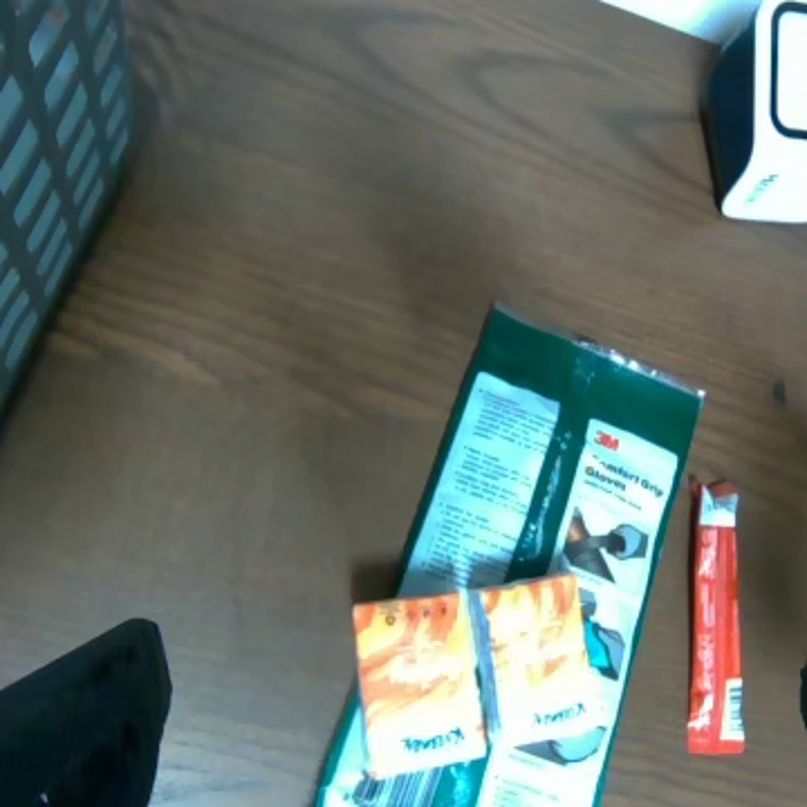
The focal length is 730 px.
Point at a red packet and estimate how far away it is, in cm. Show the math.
Location: (716, 680)
Edge pixels: (716, 483), (716, 754)
Size in pixels = 754 − 483 = 271 px
True size ≈ 14.9 cm
Distance = focal length × true size / size in pixels = 730 × 14.9 / 271 = 40.1 cm
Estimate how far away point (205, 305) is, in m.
0.395
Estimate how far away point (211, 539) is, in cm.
36.2
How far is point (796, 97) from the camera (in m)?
0.457
